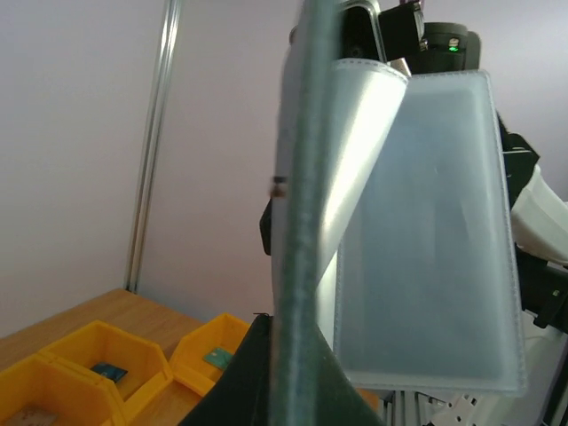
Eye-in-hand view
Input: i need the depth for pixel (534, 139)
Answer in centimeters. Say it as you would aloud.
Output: sixty-three centimetres
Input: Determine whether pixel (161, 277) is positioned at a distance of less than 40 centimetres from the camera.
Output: no
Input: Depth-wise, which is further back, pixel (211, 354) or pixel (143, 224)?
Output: pixel (143, 224)
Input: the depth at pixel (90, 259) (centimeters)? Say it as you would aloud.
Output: eighty-two centimetres
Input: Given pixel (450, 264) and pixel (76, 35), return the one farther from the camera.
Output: pixel (76, 35)
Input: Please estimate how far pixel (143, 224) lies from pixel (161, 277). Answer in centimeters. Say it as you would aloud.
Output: fifteen centimetres
